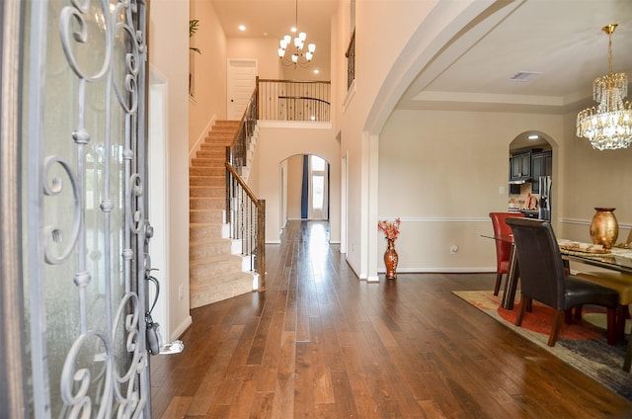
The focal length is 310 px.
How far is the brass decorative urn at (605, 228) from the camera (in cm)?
284.8
